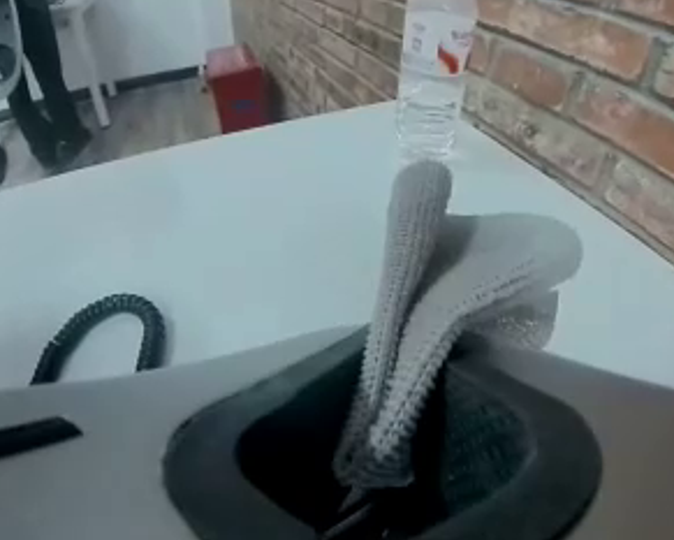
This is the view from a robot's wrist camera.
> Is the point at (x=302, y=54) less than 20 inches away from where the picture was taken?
no
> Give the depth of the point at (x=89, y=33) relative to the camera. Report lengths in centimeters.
about 192.9 centimeters
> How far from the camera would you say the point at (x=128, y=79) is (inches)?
about 90.6 inches
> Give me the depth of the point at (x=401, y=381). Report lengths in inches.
about 3.4 inches
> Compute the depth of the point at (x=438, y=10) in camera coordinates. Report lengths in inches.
about 9.1 inches
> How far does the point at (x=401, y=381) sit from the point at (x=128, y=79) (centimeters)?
about 311.9 centimeters
